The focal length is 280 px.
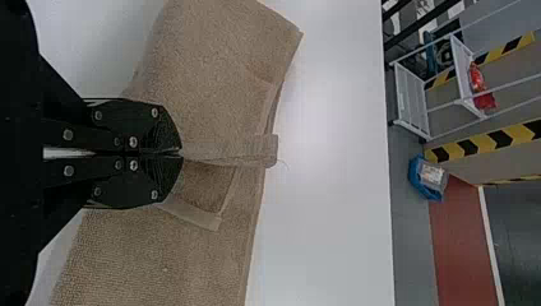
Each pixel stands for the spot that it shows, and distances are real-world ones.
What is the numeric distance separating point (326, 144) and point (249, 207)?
17.1 cm

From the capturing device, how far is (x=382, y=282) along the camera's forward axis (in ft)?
1.36

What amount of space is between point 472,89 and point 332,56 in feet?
5.67

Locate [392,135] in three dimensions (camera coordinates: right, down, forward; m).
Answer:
(0.857, -0.117, 2.013)

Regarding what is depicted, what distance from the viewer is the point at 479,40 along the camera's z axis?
209.6 cm

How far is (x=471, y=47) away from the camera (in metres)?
2.13

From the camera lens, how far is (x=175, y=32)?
323mm

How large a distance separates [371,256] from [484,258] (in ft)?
8.27

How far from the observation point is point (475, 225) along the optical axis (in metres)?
2.33

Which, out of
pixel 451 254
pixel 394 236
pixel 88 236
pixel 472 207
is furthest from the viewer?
pixel 472 207

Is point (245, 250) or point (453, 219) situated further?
point (453, 219)

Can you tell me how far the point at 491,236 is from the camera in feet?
7.99

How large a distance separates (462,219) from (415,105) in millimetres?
1025

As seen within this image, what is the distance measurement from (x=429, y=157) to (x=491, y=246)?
1043 mm

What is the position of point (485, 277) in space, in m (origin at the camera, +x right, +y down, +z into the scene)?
(1.679, 1.001, 2.187)

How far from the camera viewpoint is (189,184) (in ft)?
0.98

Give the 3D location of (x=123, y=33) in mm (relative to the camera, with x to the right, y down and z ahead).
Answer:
(-169, -132, 306)

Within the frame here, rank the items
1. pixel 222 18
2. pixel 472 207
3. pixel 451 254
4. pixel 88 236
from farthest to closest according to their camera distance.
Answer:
1. pixel 472 207
2. pixel 451 254
3. pixel 222 18
4. pixel 88 236

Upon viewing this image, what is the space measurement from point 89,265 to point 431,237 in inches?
85.78

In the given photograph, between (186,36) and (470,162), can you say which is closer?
(186,36)

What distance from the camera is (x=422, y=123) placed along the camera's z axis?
2150mm

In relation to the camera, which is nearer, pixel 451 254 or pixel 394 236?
pixel 394 236

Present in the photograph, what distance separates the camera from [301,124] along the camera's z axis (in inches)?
16.39
